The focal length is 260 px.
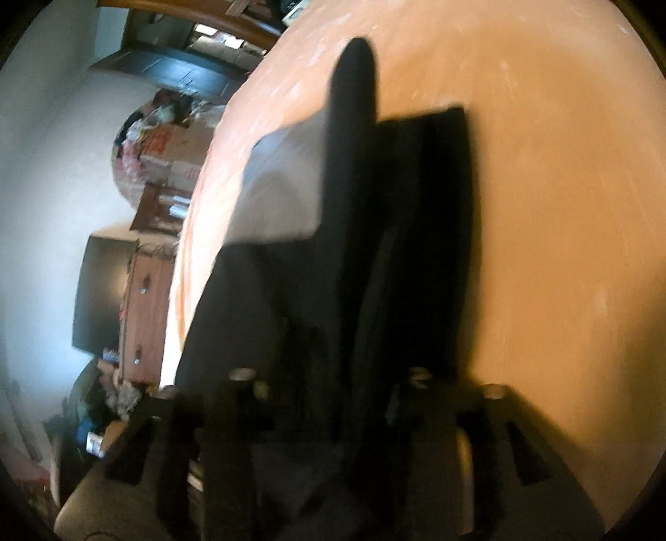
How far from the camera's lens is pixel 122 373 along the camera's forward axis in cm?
111.5

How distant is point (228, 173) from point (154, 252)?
52.87 inches

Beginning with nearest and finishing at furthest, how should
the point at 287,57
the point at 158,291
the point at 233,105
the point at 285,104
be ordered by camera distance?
the point at 285,104 → the point at 287,57 → the point at 233,105 → the point at 158,291

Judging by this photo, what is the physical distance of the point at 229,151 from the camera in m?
0.503

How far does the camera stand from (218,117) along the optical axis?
167.1 centimetres

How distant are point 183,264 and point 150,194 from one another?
4.553 ft

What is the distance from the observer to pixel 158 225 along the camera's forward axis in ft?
5.123

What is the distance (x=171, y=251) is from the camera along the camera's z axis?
153.2 cm

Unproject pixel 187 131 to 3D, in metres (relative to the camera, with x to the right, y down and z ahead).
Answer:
(-1.067, -1.007, 1.514)

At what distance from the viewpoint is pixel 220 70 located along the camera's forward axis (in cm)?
191.4

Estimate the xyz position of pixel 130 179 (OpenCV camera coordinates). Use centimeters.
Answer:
(-150.4, -64.4, 141.8)

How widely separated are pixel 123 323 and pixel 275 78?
1.595 metres

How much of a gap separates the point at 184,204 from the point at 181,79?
1270 millimetres

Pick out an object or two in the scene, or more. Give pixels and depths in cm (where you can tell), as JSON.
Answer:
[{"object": "grey panel", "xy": [283, 187]}, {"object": "dresser", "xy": [146, 316], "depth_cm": 125.4}, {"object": "dark garment", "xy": [416, 250]}, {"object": "orange sheet", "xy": [541, 208]}]

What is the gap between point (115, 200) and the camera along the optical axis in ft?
4.715

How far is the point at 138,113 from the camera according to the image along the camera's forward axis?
1.359 m

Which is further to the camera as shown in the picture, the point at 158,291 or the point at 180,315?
the point at 158,291

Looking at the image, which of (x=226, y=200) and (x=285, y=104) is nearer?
(x=285, y=104)
